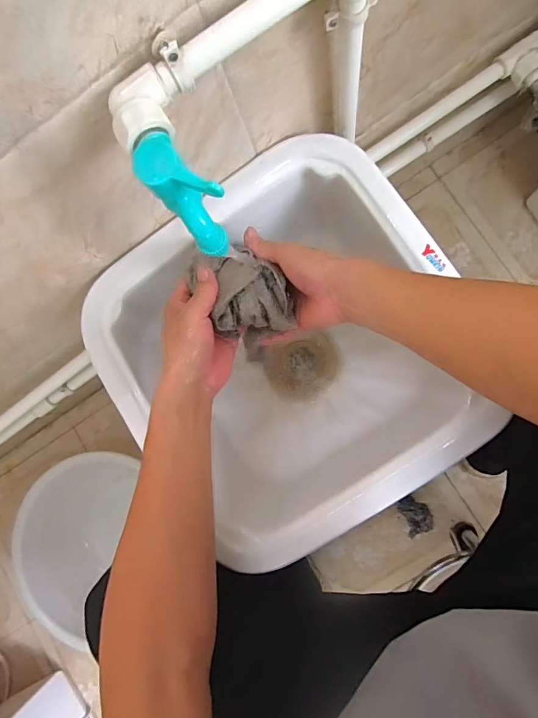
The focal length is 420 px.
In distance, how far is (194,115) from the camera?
37.8 centimetres

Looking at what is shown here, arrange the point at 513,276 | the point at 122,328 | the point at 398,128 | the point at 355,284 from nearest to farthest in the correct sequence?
the point at 355,284, the point at 122,328, the point at 398,128, the point at 513,276

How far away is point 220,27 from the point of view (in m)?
0.284

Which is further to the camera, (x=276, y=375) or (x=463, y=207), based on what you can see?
(x=463, y=207)

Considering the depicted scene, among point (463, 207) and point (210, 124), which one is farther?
point (463, 207)

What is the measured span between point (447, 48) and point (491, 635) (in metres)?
0.603

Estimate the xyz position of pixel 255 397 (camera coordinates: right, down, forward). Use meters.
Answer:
(-0.020, 0.060, 0.654)

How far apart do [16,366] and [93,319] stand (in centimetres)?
21.6

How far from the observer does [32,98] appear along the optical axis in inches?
11.23

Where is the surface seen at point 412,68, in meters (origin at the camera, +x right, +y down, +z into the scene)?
(0.170, -0.344, 0.500)

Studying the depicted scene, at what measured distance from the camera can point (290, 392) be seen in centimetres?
65.8

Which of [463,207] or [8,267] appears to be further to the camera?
[463,207]

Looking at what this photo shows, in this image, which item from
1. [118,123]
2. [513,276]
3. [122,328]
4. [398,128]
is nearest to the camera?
[118,123]

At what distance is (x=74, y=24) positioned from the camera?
0.259 metres

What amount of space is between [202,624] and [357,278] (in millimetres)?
321

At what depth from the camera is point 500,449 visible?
0.431 meters

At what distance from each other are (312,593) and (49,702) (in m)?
0.511

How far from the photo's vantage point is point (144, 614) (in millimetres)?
327

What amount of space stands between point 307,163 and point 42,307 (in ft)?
1.169

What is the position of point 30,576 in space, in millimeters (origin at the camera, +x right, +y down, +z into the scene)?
(-439, 401, 778)

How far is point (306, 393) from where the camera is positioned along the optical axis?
2.152ft

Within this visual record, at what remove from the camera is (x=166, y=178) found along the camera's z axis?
0.826 ft

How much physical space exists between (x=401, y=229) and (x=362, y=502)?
11.33 inches
